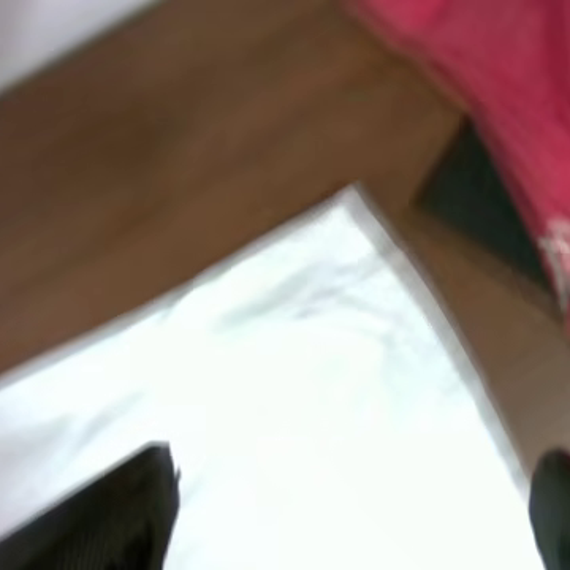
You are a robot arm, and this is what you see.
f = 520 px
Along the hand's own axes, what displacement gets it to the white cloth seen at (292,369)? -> 1.4 in to the left, 3.6 in down, 6.6 in forward
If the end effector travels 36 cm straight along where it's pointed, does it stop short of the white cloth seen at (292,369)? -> no
